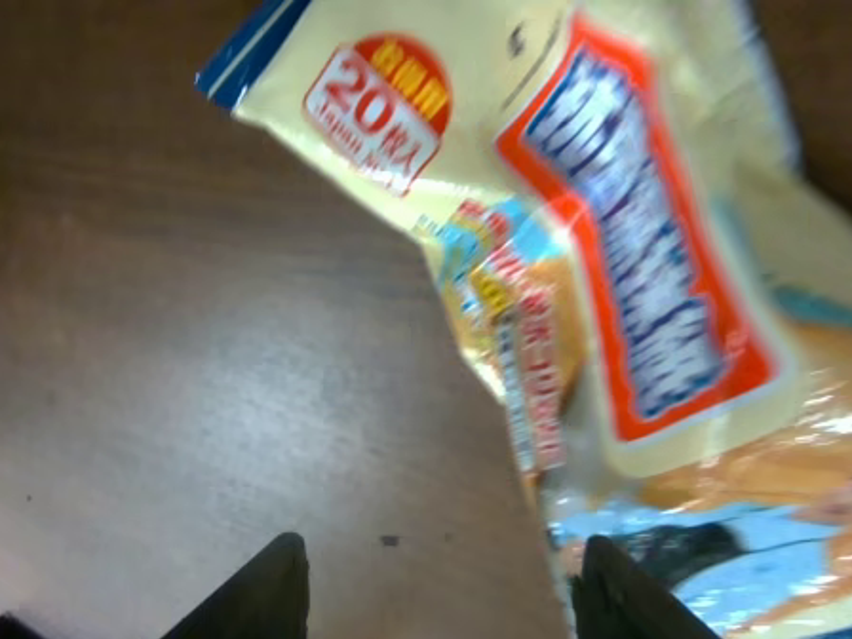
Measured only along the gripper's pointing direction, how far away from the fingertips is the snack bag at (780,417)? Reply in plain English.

0.9 inches along the approach axis.

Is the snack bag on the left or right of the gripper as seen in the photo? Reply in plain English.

The snack bag? right.

